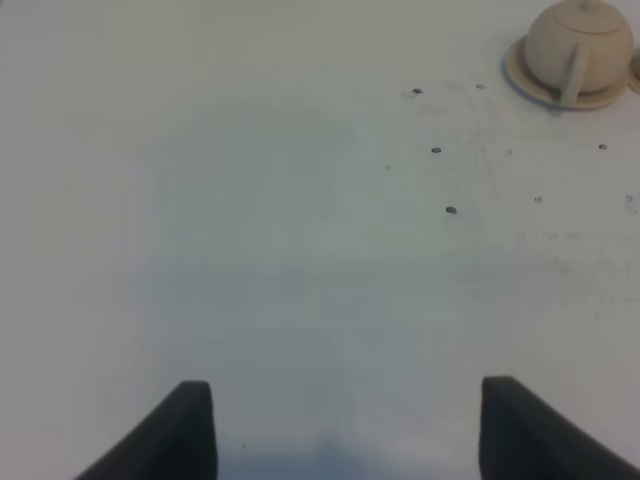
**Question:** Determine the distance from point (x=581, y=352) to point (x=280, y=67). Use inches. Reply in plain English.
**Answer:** distance from point (x=581, y=352) to point (x=280, y=67) is roughly 13.5 inches

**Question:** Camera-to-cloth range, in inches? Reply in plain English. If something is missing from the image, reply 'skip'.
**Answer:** skip

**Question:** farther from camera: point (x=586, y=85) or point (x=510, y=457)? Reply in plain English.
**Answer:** Comparing point (x=586, y=85) with point (x=510, y=457), the object at greater depth is point (x=586, y=85).

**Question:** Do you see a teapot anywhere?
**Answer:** yep

